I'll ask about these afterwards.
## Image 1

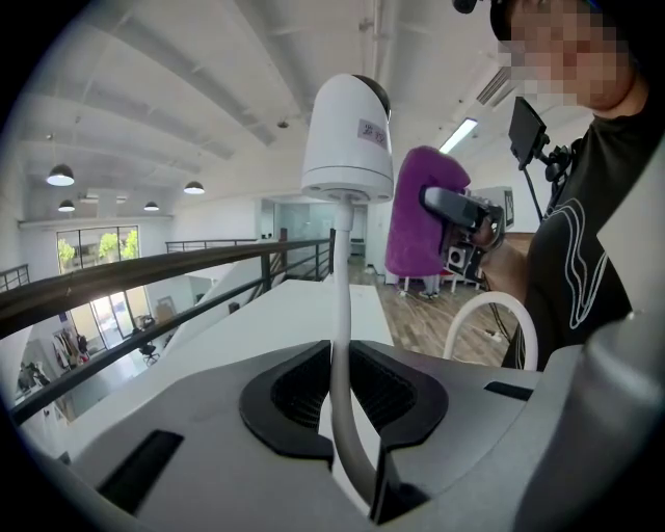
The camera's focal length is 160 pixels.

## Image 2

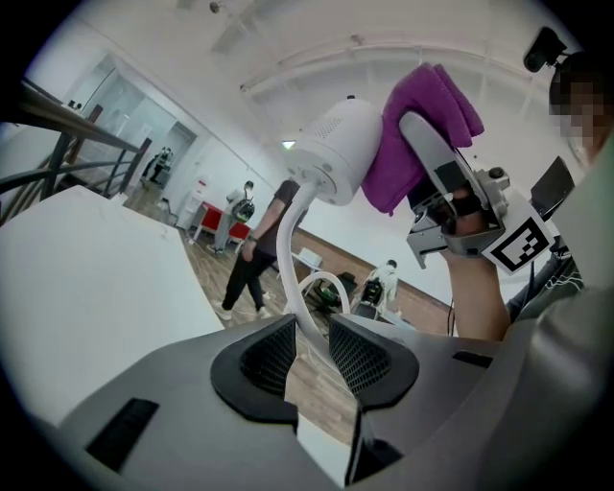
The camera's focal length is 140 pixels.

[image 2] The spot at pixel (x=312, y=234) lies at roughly 4.17 m from the camera.
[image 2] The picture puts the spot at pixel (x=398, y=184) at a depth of 0.14 m.
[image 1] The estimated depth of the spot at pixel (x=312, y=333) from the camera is 0.56 m.
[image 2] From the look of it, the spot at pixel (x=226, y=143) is 3.09 m from the camera.
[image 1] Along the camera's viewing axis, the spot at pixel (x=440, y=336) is 1.82 m out.
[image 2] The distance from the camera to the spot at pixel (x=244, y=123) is 3.12 m.
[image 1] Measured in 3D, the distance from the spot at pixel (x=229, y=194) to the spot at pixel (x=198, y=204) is 1.75 m.
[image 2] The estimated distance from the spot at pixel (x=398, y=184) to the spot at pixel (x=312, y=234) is 4.04 m.
